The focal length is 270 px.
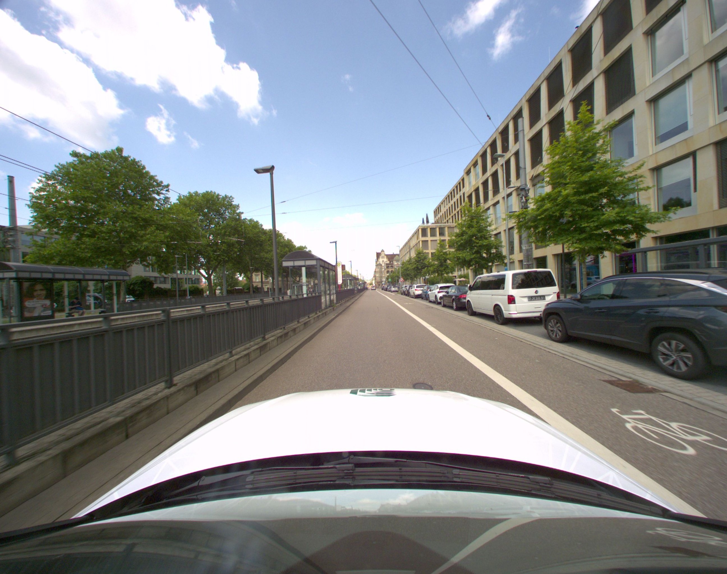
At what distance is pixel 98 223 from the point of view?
2575cm

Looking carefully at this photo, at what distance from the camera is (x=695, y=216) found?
12.9 m

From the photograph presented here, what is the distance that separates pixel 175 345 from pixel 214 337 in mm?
908

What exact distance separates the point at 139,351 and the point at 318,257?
452 inches

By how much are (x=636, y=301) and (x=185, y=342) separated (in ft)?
23.9

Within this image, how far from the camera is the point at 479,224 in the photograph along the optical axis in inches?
905

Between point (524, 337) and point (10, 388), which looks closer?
point (10, 388)

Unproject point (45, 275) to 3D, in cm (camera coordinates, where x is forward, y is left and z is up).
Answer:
(1305, 1553, 48)

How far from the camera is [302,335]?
8052mm

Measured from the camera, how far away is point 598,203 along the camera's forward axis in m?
10.9

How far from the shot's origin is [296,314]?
880 centimetres

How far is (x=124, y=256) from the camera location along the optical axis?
2679 centimetres

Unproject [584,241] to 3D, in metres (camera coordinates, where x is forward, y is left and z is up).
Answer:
(11.22, -8.92, 1.80)

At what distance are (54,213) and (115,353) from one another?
3441 cm

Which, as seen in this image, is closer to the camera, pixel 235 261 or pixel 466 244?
pixel 466 244

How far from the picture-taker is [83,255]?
951 inches

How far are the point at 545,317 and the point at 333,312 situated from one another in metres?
10.2

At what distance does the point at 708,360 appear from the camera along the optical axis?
12.6ft

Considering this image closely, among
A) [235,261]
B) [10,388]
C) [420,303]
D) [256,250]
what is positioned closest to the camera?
[10,388]

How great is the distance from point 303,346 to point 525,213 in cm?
1153

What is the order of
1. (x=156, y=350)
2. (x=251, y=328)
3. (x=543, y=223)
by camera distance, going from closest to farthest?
(x=156, y=350), (x=251, y=328), (x=543, y=223)

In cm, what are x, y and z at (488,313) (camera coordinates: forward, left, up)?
(1099, -486, -114)

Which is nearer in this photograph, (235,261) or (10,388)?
(10,388)
